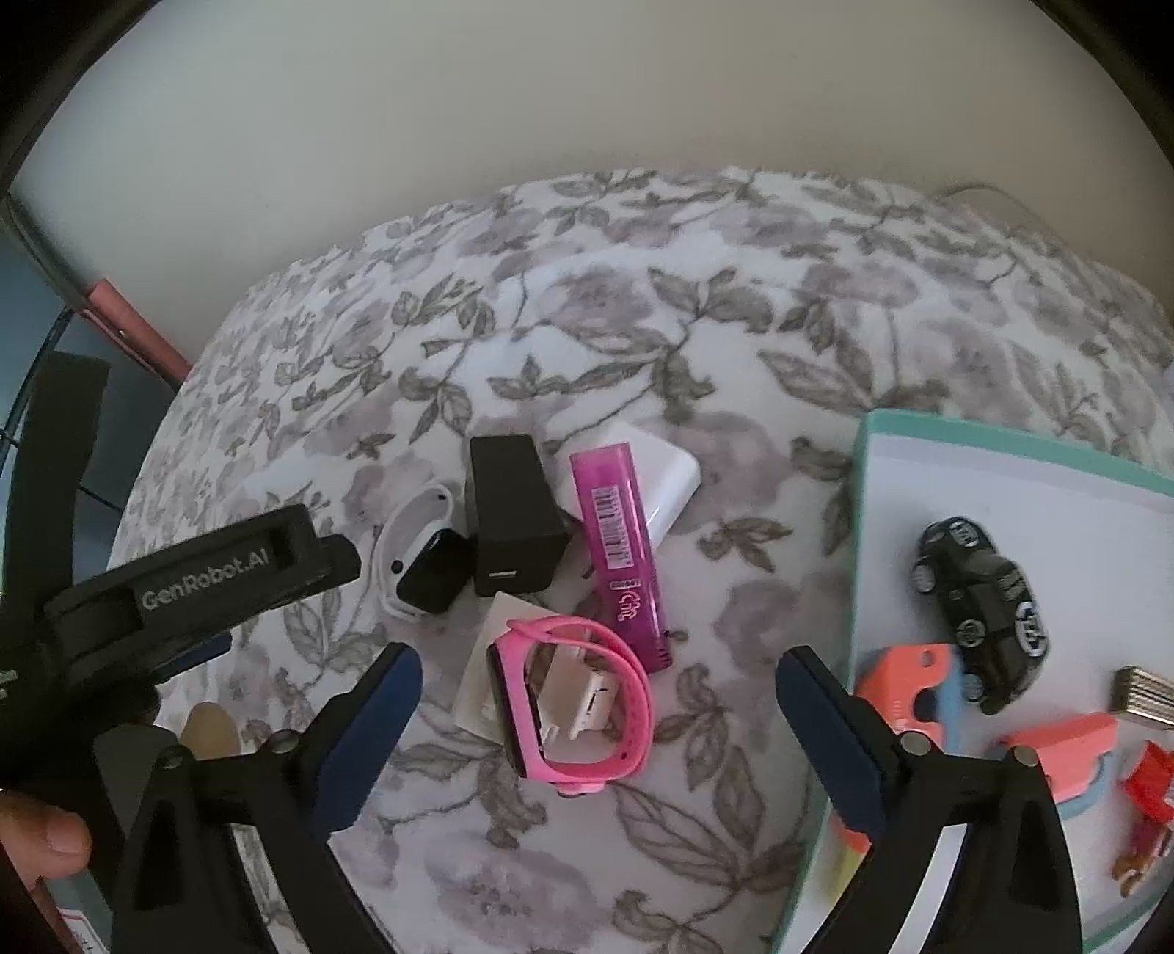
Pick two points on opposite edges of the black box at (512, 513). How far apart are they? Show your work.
Real size ≈ 3.3 cm
Edges: (468, 518), (558, 509)
Apparent size = √((558 − 468)² + (518 − 509)²) = 90 px
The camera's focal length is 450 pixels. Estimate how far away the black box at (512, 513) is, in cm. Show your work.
Depth = focal length × real size ÷ apparent size = 450 × 3.3 ÷ 90 = 16.5 cm
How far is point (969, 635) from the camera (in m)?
0.110
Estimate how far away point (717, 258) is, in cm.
23.3
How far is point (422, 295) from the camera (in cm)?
30.7
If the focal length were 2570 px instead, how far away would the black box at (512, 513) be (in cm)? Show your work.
Depth = focal length × real size ÷ apparent size = 2570 × 3.3 ÷ 90 = 94.2 cm
